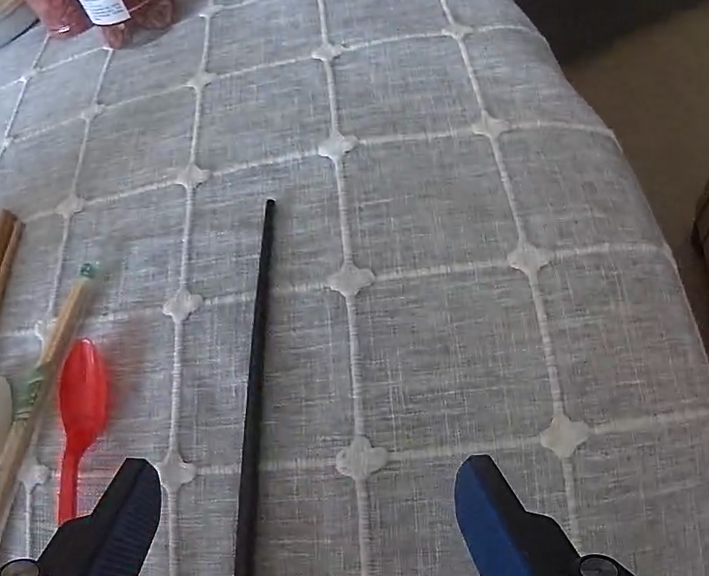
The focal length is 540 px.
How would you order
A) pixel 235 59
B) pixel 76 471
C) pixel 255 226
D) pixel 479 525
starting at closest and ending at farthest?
pixel 479 525
pixel 76 471
pixel 255 226
pixel 235 59

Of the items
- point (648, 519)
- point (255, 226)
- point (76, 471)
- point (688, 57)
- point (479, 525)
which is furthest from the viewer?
point (688, 57)

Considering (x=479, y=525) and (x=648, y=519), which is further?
(x=648, y=519)

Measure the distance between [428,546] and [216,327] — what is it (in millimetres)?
117

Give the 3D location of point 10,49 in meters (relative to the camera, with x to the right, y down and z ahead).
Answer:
(-0.275, -0.204, 0.342)

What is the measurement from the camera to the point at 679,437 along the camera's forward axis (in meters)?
0.161

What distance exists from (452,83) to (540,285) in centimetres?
11.4

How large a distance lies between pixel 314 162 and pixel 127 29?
173 millimetres

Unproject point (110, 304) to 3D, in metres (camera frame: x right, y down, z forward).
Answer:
(-0.109, 0.006, 0.223)

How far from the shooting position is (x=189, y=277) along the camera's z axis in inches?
8.75

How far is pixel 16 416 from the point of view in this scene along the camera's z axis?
0.198 meters

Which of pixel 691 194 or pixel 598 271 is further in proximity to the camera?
pixel 691 194

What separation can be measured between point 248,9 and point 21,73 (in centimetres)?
18.2

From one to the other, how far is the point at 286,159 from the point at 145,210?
0.072 metres

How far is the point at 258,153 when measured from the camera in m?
0.246

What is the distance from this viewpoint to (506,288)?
19.8 cm

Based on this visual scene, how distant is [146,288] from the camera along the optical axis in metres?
0.223

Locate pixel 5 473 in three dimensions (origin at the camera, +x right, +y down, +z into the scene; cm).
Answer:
(-15.1, 7.9, 18.6)

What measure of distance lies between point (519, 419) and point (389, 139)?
0.442 feet

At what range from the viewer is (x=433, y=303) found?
20.0cm

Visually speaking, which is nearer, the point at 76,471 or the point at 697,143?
the point at 76,471

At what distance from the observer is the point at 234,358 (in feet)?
0.665

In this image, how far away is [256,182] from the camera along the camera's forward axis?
0.239m
